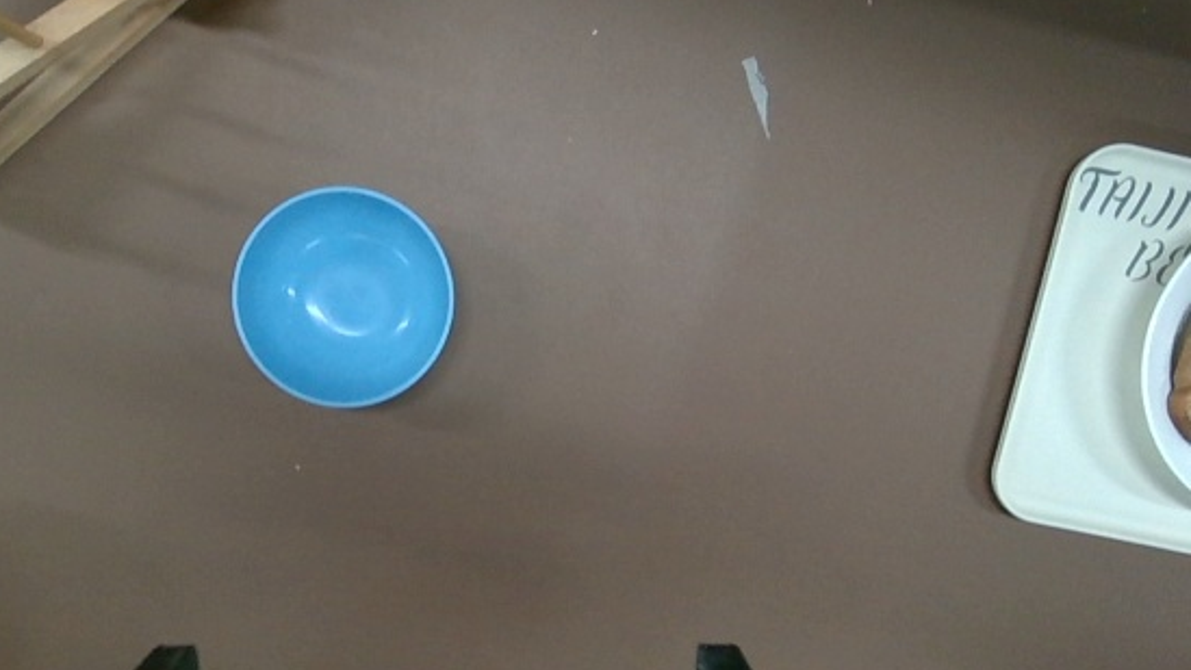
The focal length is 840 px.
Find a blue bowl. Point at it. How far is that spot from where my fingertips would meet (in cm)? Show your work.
Where the fingertips would meet: pixel (450, 663), depth ≈ 16.4 cm
Blue bowl: pixel (346, 295), depth ≈ 54.7 cm
Forward = object depth - fingertip depth = 54.7 - 16.4 = 38.3 cm
Right of the fingertips ≈ -9.2 cm
Down from the fingertips ≈ -9.5 cm
Total distance = √(forward² + right² + down²) = √(38.3² + (-9.2)² + (-9.5)²) = 40.5 cm
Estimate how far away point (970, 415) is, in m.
0.580
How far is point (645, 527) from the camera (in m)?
0.579
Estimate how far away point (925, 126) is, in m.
0.564
